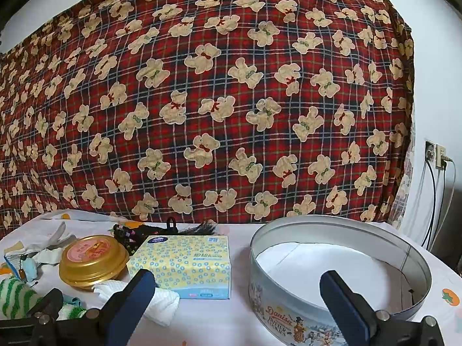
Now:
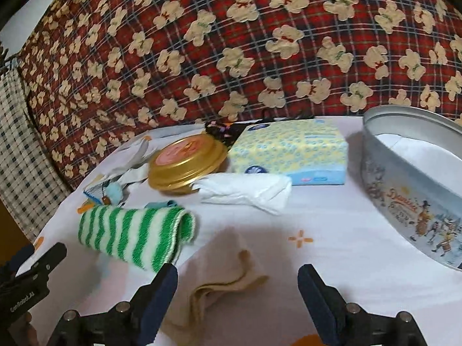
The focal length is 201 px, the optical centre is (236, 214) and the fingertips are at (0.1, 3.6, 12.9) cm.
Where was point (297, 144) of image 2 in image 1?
[185, 265]
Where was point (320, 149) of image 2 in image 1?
[205, 271]
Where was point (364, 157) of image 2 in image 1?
[250, 275]
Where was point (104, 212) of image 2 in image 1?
[19, 290]
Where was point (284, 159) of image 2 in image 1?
[173, 277]
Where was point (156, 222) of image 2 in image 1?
[62, 315]
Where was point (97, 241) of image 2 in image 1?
[13, 313]
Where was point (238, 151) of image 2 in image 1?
[134, 265]
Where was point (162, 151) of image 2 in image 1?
[75, 244]
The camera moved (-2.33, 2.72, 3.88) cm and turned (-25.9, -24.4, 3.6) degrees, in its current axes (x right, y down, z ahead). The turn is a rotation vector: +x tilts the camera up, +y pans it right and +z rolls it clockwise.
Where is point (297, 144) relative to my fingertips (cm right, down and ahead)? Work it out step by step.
Match in image 1: (185, 265)
Lens distortion: too large to triangulate
Depth: about 19.1 cm
Right of the camera: about 6.2 cm
Down from the camera: about -7.2 cm
From the fingertips = (right, down, depth) - fingertips = (6.2, -7.2, 19.1) - (0.1, 3.6, 12.9) = (6.1, -10.8, 6.2) cm
Would the fingertips close on that exact spot? no
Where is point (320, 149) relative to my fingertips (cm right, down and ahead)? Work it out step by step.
Match in image 1: (205, 271)
Lens distortion: too large to triangulate
Depth: about 18.5 cm
Right of the camera: about 8.5 cm
Down from the camera: about -6.6 cm
From the fingertips = (right, down, depth) - fingertips = (8.5, -6.6, 18.5) - (0.1, 3.6, 12.9) = (8.4, -10.2, 5.6) cm
Would the fingertips close on that exact spot? no
